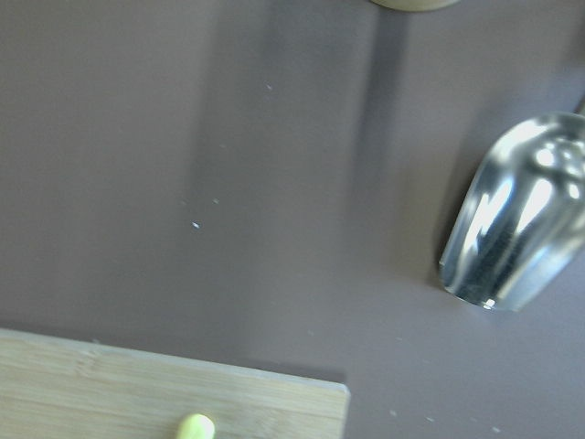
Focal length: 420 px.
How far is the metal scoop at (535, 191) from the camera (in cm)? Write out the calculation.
True span: about 15.0 cm
Edge pixels: (489, 308), (568, 112)
Span in pixels = sqrt((568 - 489)^2 + (308 - 112)^2) = 211 px
Distance from the camera = focal length * true span / span in pixels = 420 * 15.0 / 211 = 29.9 cm
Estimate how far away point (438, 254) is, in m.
0.326
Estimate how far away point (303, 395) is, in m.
0.302
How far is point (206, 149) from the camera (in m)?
0.322
